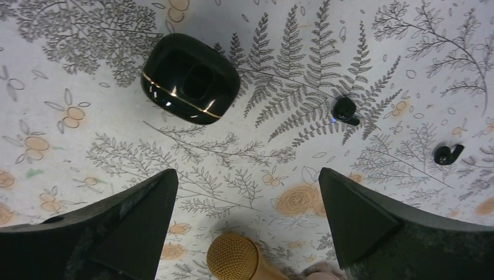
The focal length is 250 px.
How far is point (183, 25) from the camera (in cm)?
14.1
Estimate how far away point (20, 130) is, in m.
0.159
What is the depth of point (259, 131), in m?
0.193
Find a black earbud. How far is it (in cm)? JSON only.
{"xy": [445, 157], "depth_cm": 23.7}
